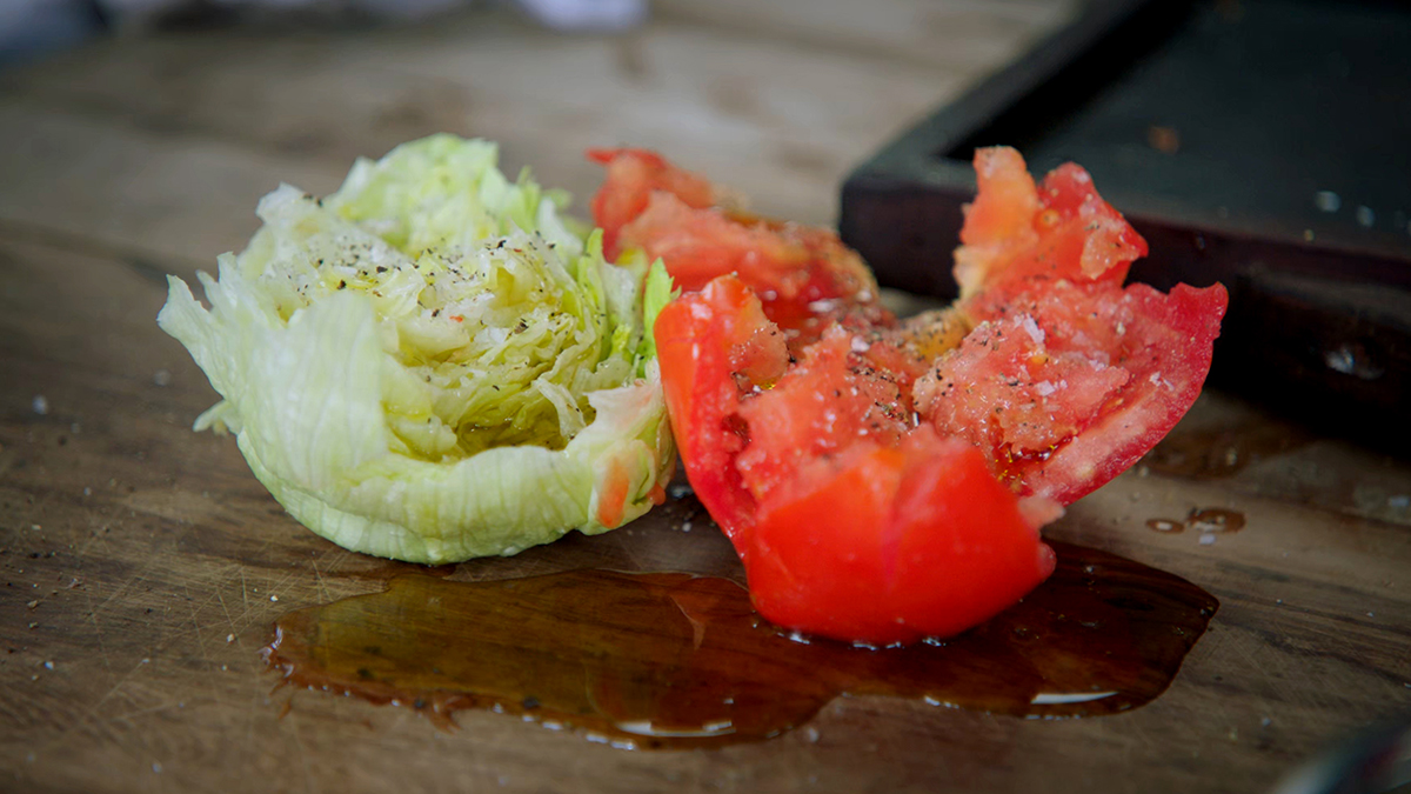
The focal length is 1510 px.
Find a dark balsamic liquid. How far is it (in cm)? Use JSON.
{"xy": [731, 648], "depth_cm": 25.1}
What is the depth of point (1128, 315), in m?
0.275
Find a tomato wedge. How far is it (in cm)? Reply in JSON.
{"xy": [917, 402], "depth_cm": 27.0}
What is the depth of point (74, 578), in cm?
27.0
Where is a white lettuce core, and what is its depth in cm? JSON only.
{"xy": [433, 360], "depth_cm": 27.0}
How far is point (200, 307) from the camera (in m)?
0.264
